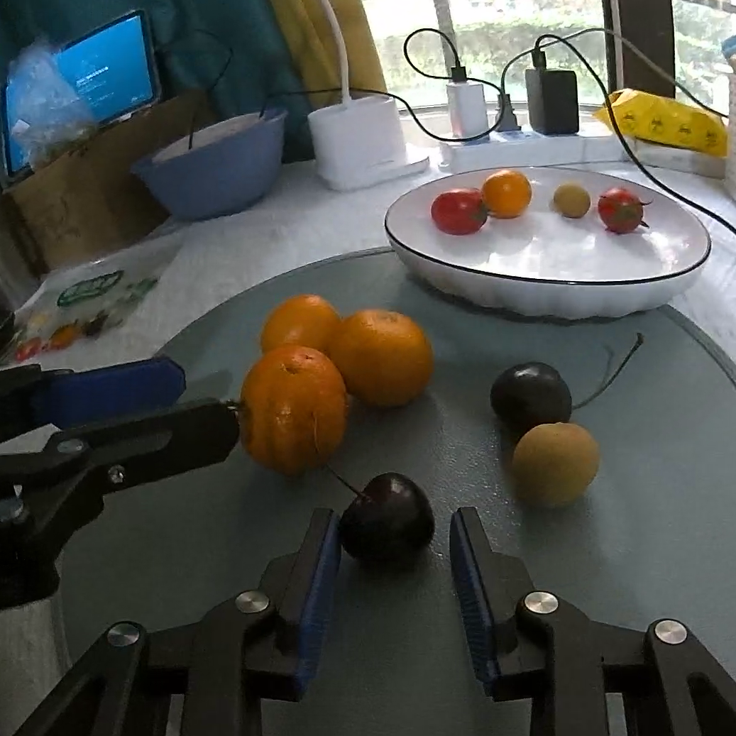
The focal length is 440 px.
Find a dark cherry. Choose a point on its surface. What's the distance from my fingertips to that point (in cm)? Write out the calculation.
Where the fingertips would meet: at (397, 527), depth ≈ 12.9 cm
Dark cherry: at (387, 527), depth ≈ 10.9 cm
Ahead = object depth − fingertip depth = 10.9 − 12.9 = -2.0 cm
Right of the fingertips ≈ -0.3 cm
Down from the fingertips ≈ -0.5 cm
Distance = √(ahead² + right² + down²) = √((-2.0)² + (-0.3)² + (-0.5)²) = 2.1 cm
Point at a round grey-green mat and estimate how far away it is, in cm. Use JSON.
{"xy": [684, 509], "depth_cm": 11.5}
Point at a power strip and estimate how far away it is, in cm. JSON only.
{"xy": [528, 147], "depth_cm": 33.0}
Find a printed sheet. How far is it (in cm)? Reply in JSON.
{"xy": [102, 289], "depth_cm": 32.3}
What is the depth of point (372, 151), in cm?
36.9
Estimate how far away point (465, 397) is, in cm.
16.5
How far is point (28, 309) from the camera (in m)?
0.349
